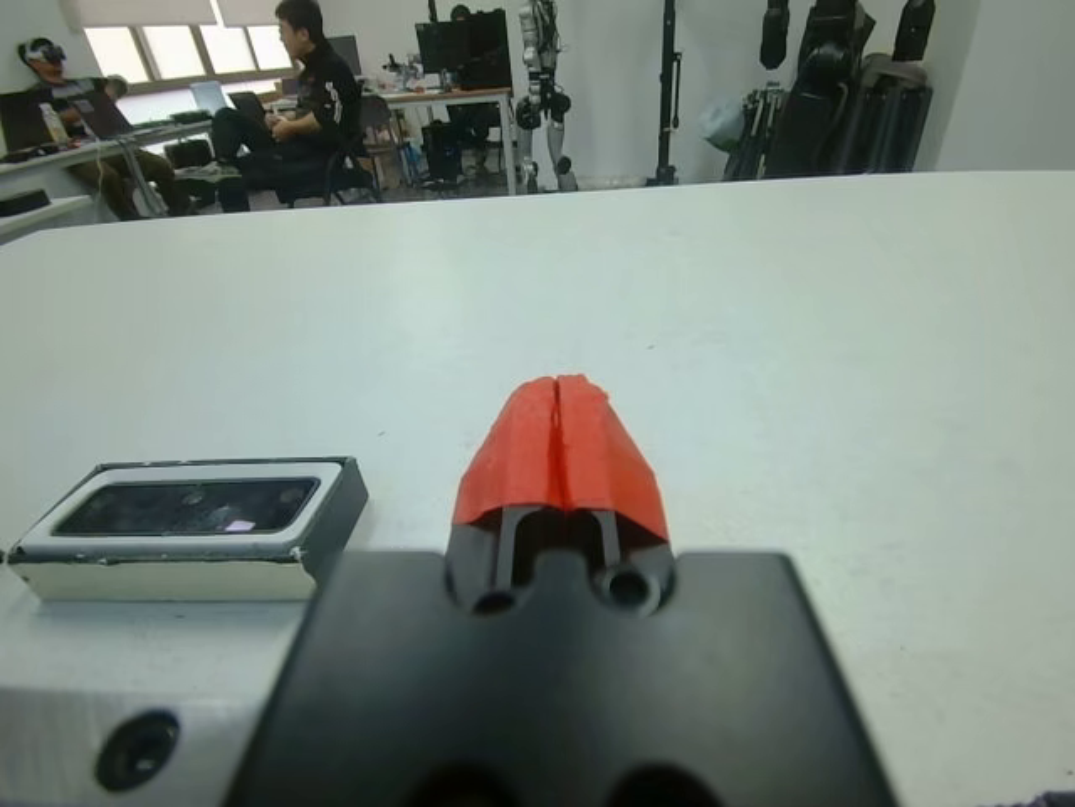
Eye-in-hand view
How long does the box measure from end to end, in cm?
10.5 centimeters
